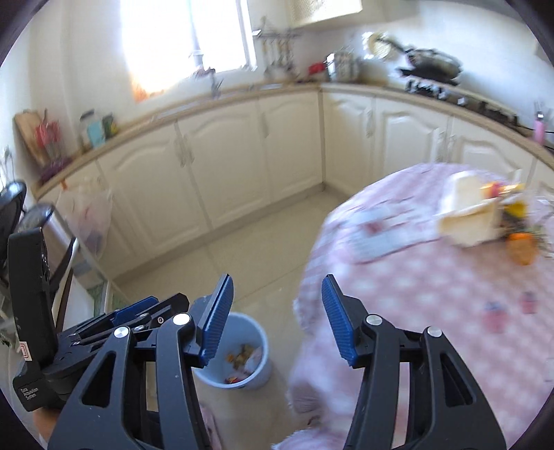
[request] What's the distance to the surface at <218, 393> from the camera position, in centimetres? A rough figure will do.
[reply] ~60 centimetres.
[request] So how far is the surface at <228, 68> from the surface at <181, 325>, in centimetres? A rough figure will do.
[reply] ~187 centimetres.
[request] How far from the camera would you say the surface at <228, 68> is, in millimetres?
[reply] ~1361 millimetres.
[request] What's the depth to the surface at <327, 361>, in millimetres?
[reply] ~115 millimetres.
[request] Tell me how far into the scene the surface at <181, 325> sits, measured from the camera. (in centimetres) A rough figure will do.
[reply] ~7 centimetres.
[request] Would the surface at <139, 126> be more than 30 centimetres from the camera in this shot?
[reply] Yes.
